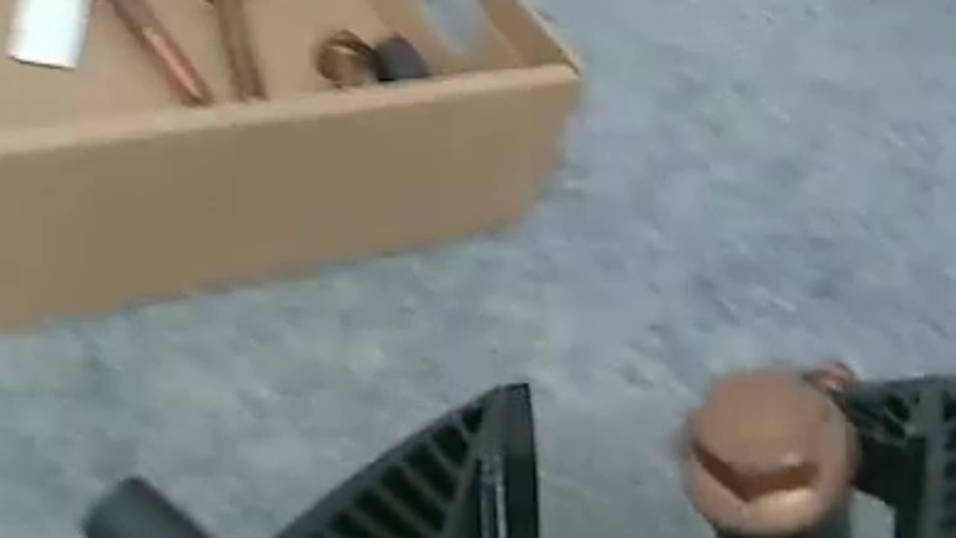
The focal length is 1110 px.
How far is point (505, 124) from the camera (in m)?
0.346
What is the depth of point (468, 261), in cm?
37.3
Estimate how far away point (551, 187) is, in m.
0.414
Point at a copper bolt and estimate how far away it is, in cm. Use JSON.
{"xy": [765, 448], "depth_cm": 12.5}
